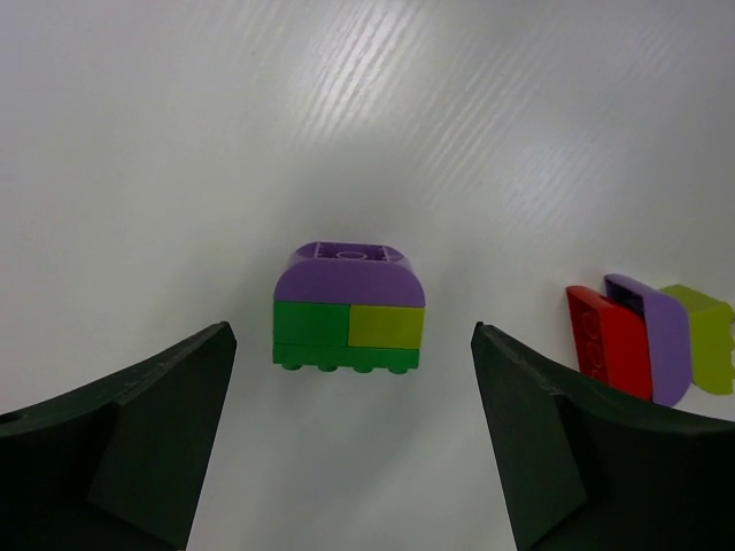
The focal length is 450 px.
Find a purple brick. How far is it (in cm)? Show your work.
Position in the image: (325, 272)
Opposite edges: (284, 271), (414, 276)
Size in the image = sqrt((414 - 284)**2 + (276 - 271)**2) = 130 px
Real size ~ 5.3 cm
Depth = focal length * real size / size in the image = 450 * 5.3 / 130 = 18.3 cm
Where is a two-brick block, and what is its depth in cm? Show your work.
Position in the image: (348, 299)
Opposite edges: (275, 305), (423, 310)
Size in the image = sqrt((423 - 275)**2 + (310 - 305)**2) = 148 px
Real size ~ 6.1 cm
Depth = focal length * real size / size in the image = 450 * 6.1 / 148 = 18.5 cm
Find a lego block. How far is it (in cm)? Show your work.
Position in the image: (662, 312)
Opposite edges: (637, 282), (685, 392)
Size in the image = sqrt((685 - 637)**2 + (392 - 282)**2) = 120 px
Real size ~ 5.7 cm
Depth = focal length * real size / size in the image = 450 * 5.7 / 120 = 21.4 cm
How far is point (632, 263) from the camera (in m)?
0.222
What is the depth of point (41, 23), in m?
0.178
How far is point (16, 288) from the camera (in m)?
0.207
